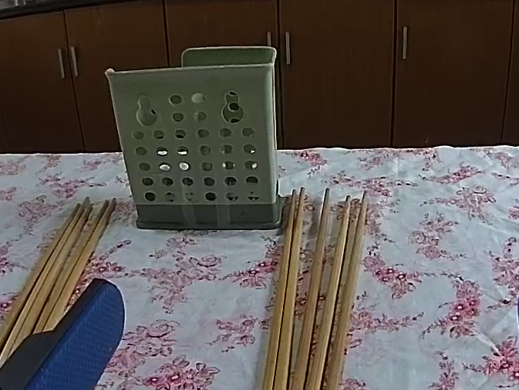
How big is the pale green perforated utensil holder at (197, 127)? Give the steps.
True span: about 15.4 cm
Edges: (190, 48), (196, 227)
Apparent span = sqrt((196 - 190)^2 + (227 - 48)^2) = 179 px
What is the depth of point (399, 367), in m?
0.257
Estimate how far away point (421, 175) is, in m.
0.488
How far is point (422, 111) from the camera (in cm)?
161.5
